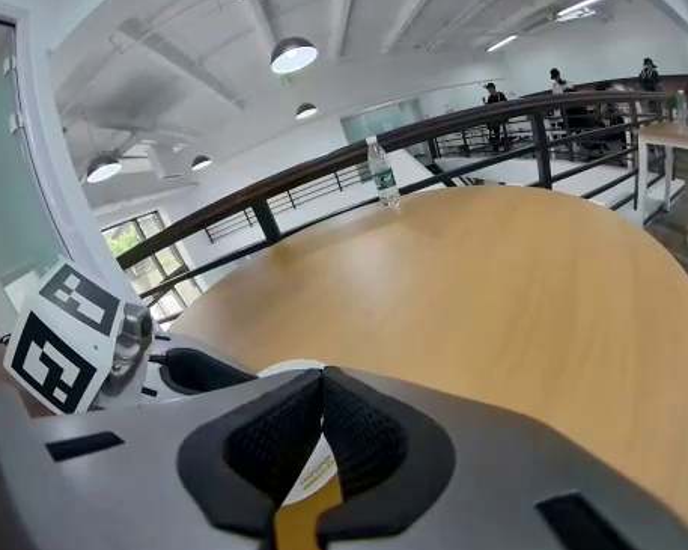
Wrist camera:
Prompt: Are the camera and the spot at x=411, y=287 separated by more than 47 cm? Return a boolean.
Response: false

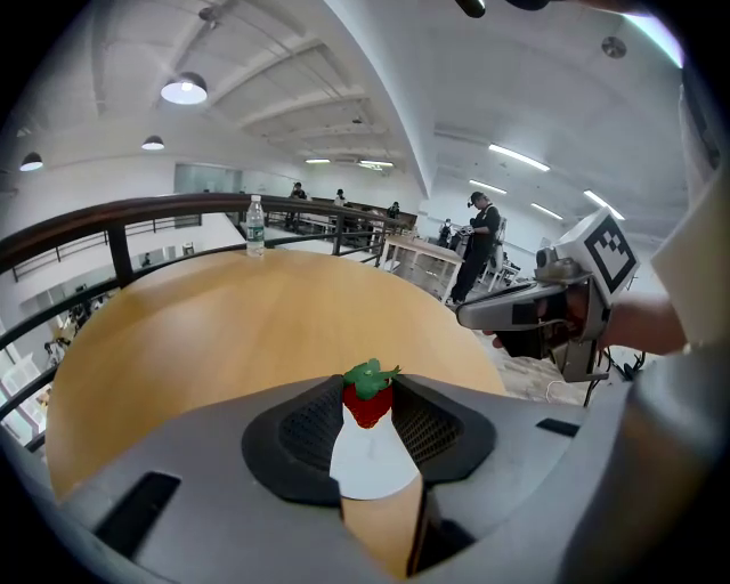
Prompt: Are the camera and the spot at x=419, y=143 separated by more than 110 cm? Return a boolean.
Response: true

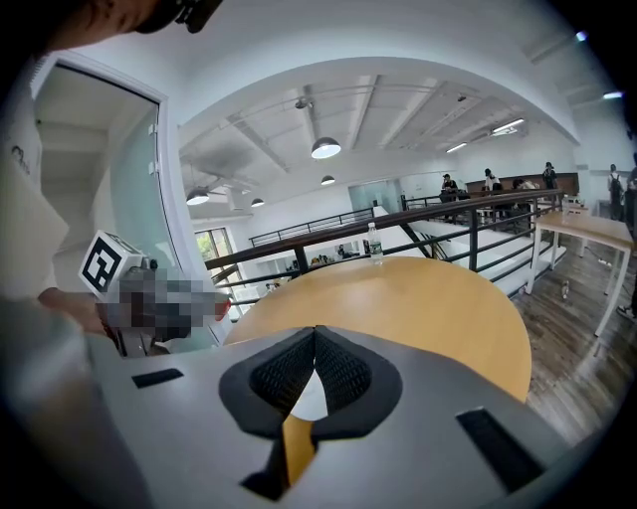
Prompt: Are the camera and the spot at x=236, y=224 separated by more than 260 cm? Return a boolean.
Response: true

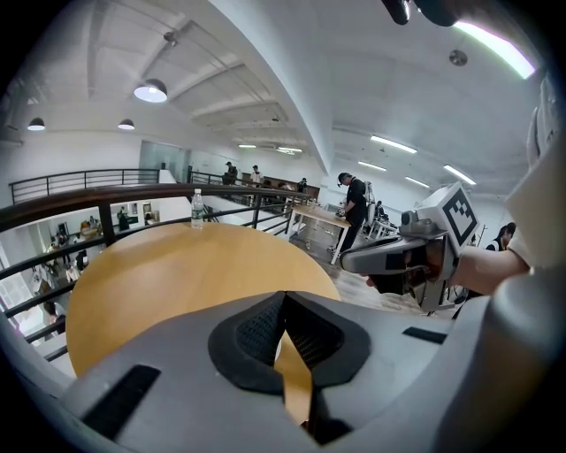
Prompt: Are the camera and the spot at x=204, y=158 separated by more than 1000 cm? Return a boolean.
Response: false

